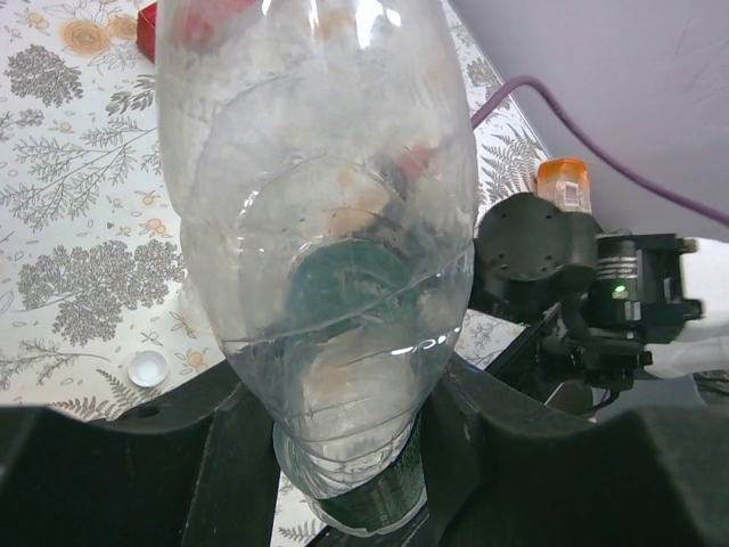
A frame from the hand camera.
> Which lies at a shorter distance from the camera: point x=598, y=320 or point x=283, y=405? Answer in a sentence.
That's point x=283, y=405.
> Which lies at a shorter distance from the camera: point x=353, y=408 or point x=127, y=454? Answer in a sentence.
That's point x=127, y=454.
> Which lies at a shorter distance from the camera: point x=305, y=210 or point x=661, y=326? Answer in a sentence.
That's point x=305, y=210.
> How far into the scene is point x=232, y=472, counting from the camera? No need to be exact. Answer in a sentence.
I'd say 78 mm.
> Estimate the true distance between point x=232, y=472 and point x=598, y=320. No need to be exact. Answer in a sentence.
It comes to 304 mm.
